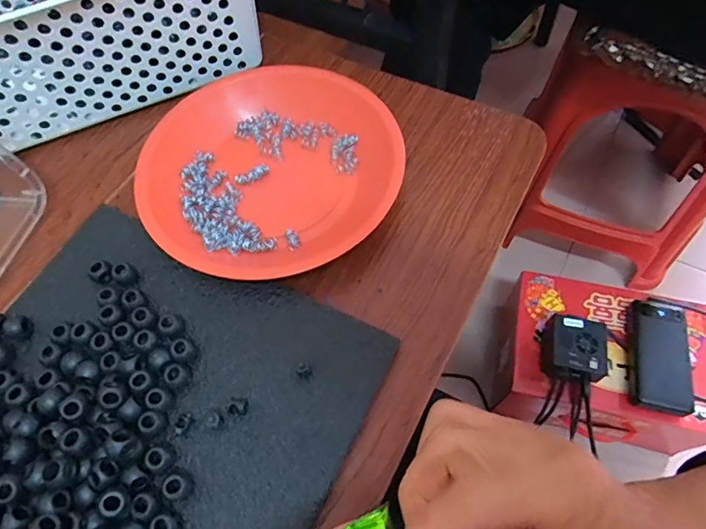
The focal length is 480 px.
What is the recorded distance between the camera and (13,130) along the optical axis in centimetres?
38.8

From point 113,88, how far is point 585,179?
93.8 cm

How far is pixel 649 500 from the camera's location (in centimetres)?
20.7

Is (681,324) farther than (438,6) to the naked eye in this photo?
Yes

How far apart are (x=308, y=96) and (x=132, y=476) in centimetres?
30.4

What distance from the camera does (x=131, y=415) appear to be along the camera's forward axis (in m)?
0.277

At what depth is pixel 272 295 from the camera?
1.059 feet

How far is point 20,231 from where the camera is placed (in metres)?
0.352

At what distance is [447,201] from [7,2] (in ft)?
1.536

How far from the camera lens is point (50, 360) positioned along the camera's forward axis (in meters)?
0.302

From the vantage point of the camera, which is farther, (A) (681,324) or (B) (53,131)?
(A) (681,324)

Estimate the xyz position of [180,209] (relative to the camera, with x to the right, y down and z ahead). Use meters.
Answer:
(-0.129, -0.041, 0.358)

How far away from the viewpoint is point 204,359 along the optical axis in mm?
304

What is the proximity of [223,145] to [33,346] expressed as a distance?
0.658ft

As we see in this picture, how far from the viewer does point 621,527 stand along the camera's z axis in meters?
0.182

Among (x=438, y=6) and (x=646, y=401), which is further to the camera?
(x=646, y=401)

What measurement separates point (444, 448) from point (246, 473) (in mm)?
122

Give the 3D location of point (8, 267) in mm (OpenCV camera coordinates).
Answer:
(-250, 2, 348)

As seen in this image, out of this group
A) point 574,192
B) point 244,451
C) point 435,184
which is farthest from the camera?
point 574,192

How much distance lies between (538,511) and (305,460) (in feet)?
0.445

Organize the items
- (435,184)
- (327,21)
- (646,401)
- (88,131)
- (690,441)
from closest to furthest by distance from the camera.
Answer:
(435,184) → (88,131) → (327,21) → (646,401) → (690,441)

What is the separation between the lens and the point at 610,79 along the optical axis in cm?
59.9

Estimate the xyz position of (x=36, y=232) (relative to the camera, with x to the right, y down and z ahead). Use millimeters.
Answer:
(-244, -25, 369)
